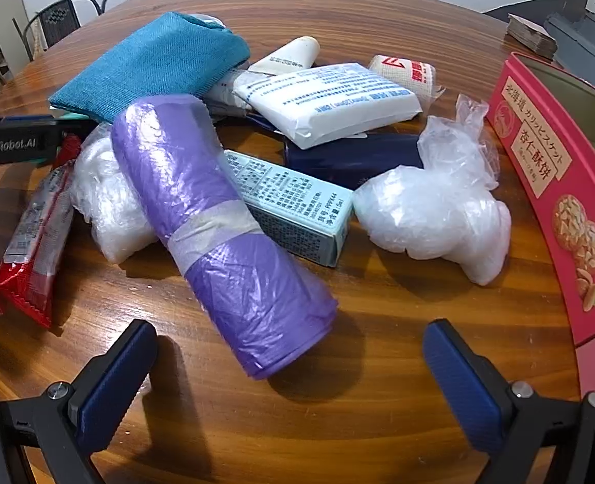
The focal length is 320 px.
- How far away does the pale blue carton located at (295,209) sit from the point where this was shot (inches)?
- 4.7in, roughly.
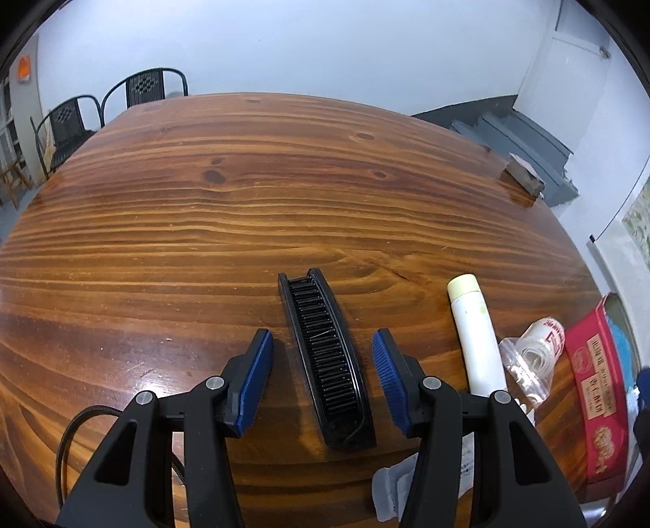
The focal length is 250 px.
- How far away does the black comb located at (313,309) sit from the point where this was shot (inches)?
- 5.0in, roughly.
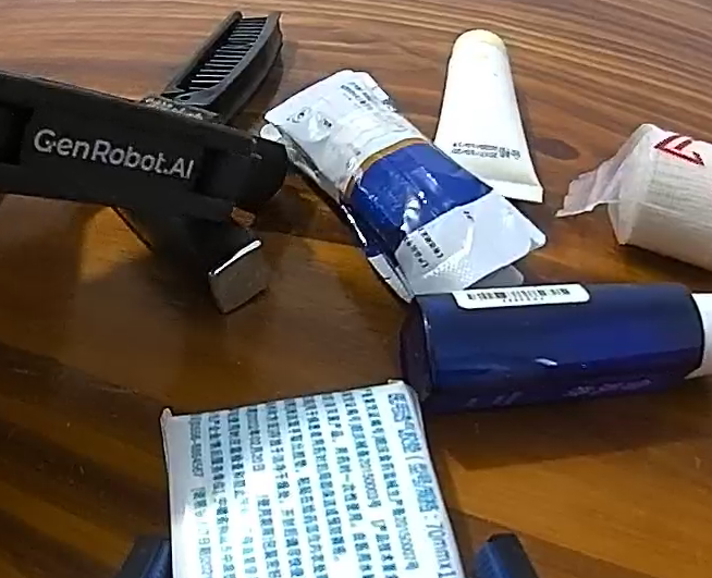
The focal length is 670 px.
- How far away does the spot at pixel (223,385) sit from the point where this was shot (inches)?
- 6.1in, roughly.
